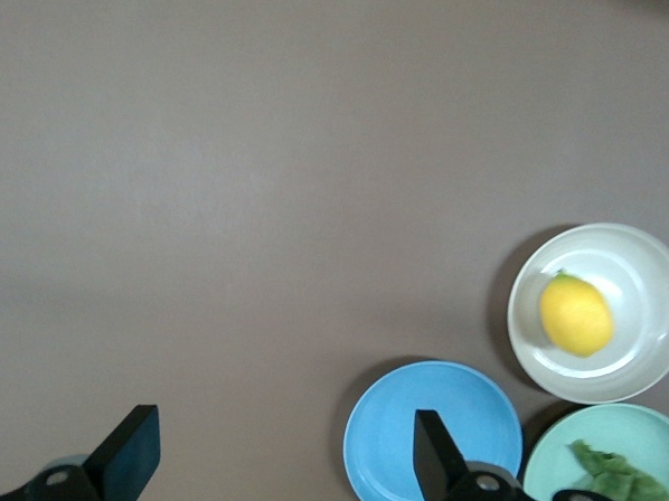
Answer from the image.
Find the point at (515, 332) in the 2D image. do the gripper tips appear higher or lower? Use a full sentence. The gripper tips are lower in the 2D image.
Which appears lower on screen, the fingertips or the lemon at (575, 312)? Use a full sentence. The fingertips are lower in the picture.
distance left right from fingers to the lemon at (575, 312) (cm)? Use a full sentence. Relative to the jaws, the side-to-side position of the lemon at (575, 312) is 27.6 centimetres to the right.
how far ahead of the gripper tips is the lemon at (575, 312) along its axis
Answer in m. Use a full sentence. To be level with the lemon at (575, 312), the gripper must still advance 0.276 metres.
